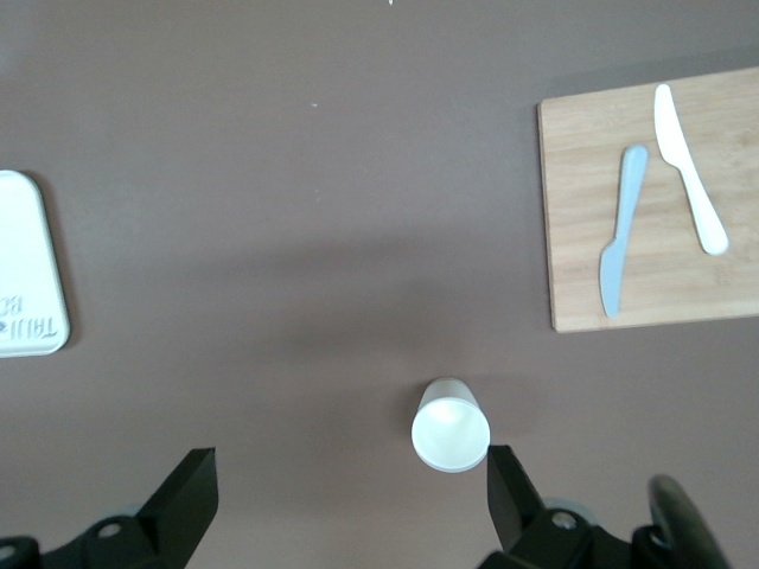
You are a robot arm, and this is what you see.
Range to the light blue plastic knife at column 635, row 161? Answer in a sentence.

Judging by eye, the light blue plastic knife at column 635, row 161 is 45.0 centimeters from the camera.

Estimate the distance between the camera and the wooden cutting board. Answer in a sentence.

The depth of the wooden cutting board is 46.8 centimeters.

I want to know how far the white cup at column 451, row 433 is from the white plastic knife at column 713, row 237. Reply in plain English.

Straight-line distance, the white cup at column 451, row 433 to the white plastic knife at column 713, row 237: 33.1 centimeters.

